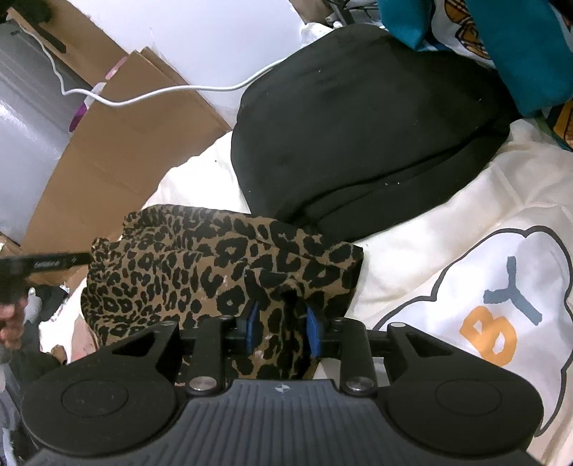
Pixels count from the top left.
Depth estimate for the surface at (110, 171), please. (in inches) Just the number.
16.5
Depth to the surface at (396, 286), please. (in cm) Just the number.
16.2
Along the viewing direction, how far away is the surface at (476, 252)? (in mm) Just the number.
135
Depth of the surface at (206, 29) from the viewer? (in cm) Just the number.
28.5
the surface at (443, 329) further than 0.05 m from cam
yes
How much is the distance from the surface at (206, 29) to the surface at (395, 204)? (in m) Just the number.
0.368
